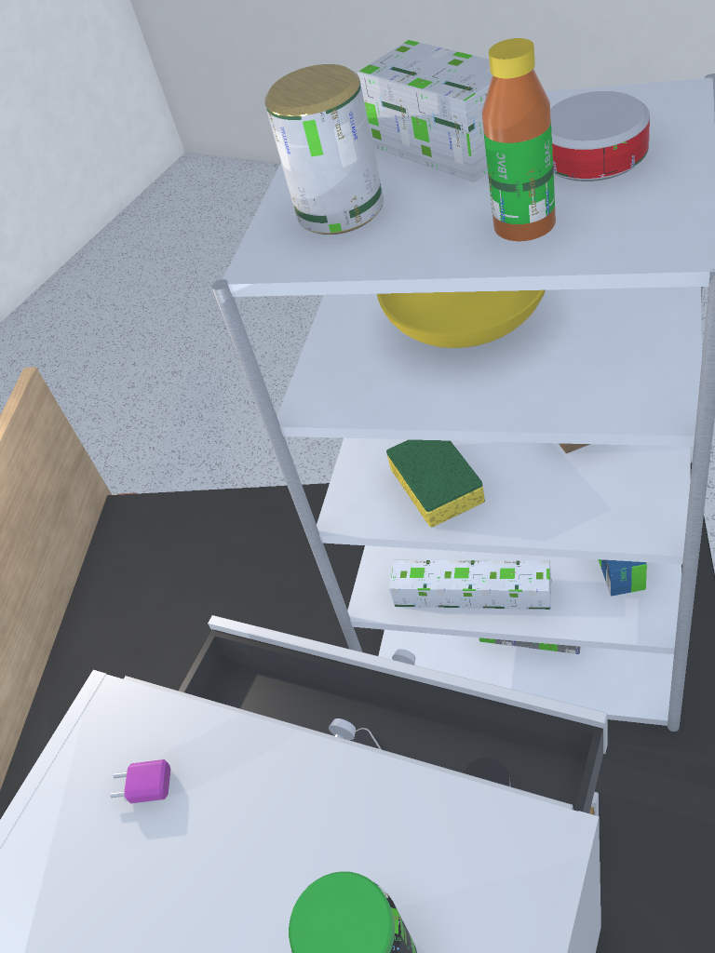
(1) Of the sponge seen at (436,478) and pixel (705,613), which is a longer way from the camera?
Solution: Pixel (705,613).
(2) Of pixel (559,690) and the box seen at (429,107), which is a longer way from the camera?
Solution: Pixel (559,690).
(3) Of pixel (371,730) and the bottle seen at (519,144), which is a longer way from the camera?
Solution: Pixel (371,730).
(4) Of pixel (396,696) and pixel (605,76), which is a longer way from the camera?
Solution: Pixel (605,76).
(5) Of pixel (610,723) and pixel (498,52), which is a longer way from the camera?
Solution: Pixel (610,723).
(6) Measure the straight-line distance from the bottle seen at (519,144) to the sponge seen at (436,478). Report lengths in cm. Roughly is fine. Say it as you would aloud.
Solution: Thirty-nine centimetres.
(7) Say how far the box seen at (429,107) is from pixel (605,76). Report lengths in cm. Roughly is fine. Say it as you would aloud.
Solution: Two hundred fifty-six centimetres.
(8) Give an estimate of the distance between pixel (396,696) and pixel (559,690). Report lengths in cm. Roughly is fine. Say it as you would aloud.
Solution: Twenty-three centimetres.
